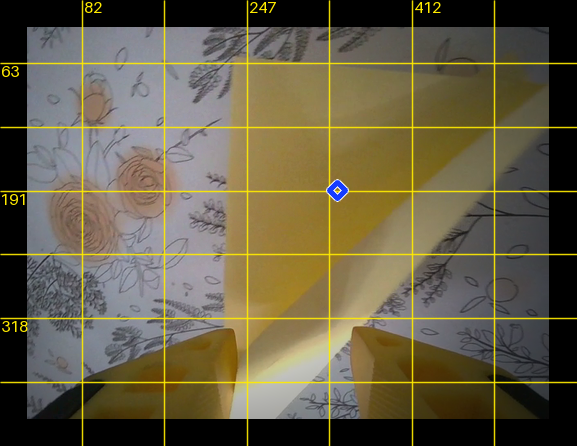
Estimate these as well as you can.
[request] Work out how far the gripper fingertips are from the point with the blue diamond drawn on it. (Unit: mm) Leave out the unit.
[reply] 51
